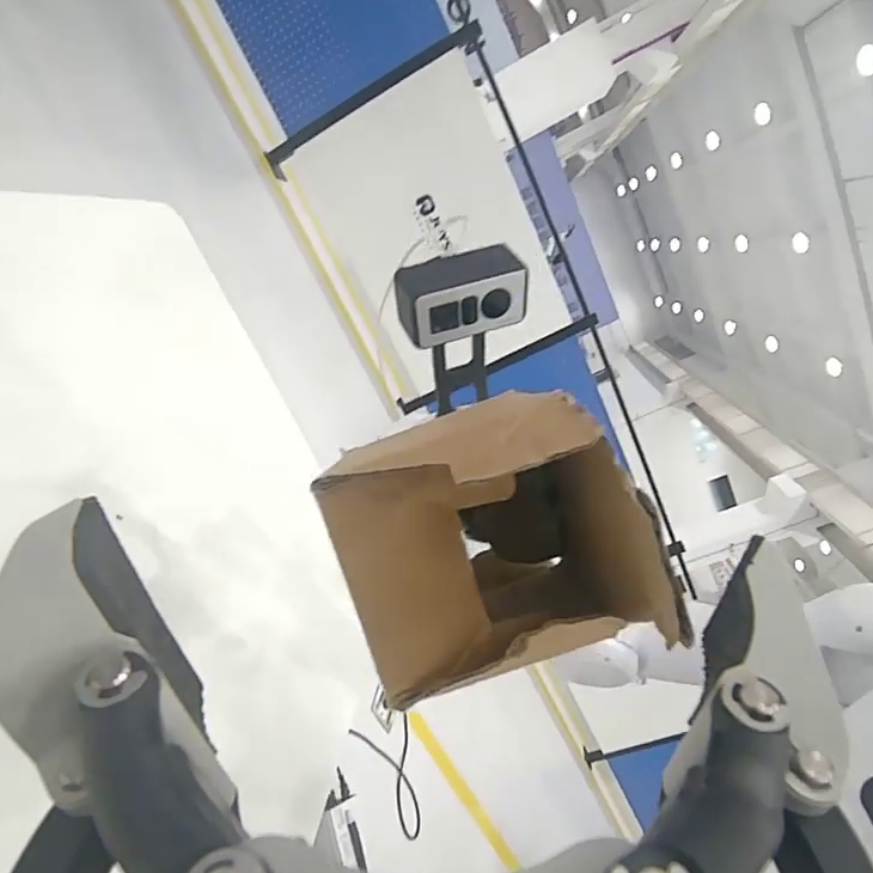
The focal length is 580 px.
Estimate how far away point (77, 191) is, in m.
1.418
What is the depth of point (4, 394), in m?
0.380
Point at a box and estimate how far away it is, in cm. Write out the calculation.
Position in the image: (403, 588)
Opposite edges: (352, 596), (642, 500)
Size in pixels = sqrt((642 - 352)^2 + (596 - 500)^2) = 305 px
Real size ≈ 9.1 cm
Depth = focal length * real size / size in pixels = 580 * 9.1 / 305 = 17.3 cm
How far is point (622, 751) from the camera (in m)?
3.463
